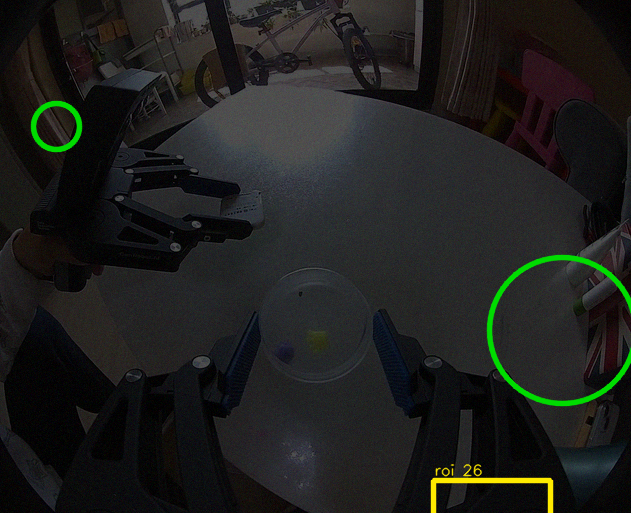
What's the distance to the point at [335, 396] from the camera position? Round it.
approximately 0.15 metres
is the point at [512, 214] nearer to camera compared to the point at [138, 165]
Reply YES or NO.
NO
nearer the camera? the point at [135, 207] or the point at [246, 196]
the point at [135, 207]
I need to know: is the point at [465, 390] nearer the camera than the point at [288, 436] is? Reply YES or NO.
YES
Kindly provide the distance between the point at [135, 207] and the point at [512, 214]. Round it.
approximately 0.37 metres
